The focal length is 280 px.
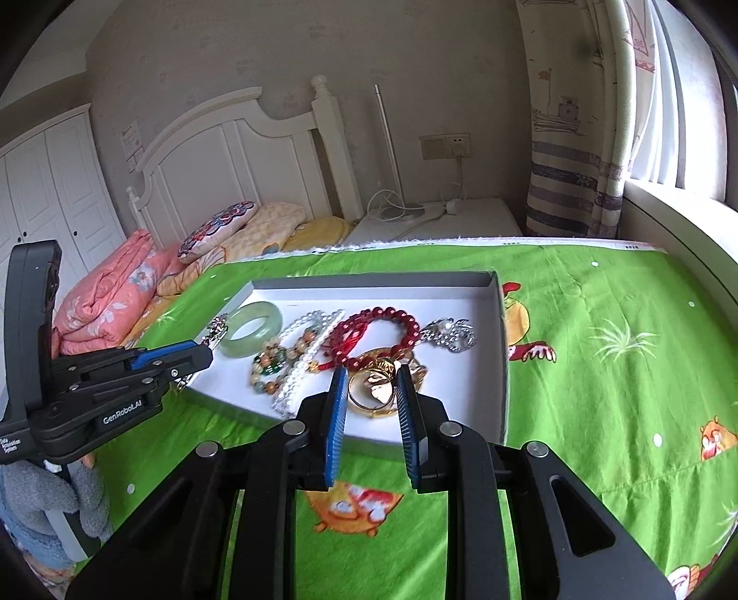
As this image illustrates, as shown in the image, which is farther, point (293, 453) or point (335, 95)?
point (335, 95)

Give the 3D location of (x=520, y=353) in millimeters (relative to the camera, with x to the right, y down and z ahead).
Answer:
(116, 37, 198)

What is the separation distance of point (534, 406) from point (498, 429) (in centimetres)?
4.0

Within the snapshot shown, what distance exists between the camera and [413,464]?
68mm

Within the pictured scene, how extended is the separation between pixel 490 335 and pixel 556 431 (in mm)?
96

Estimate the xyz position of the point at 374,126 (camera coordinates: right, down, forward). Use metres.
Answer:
(0.011, -0.628, 0.858)

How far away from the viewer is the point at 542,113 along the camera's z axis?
1.554 feet

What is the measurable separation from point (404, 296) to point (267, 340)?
0.143 meters

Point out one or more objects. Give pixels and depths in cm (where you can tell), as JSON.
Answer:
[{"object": "pink quilt", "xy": [111, 296]}, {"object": "gold rings", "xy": [381, 386]}, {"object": "green printed cloth", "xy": [600, 369], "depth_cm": 16.0}]

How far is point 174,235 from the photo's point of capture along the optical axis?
4.477ft

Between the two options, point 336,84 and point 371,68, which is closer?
point 371,68

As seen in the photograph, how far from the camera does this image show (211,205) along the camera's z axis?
1177 mm

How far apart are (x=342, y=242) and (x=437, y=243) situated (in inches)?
21.68

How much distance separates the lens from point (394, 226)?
841 millimetres

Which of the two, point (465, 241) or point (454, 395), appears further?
point (465, 241)

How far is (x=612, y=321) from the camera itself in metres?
0.191

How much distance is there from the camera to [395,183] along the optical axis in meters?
0.902

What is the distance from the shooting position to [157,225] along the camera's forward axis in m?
1.351
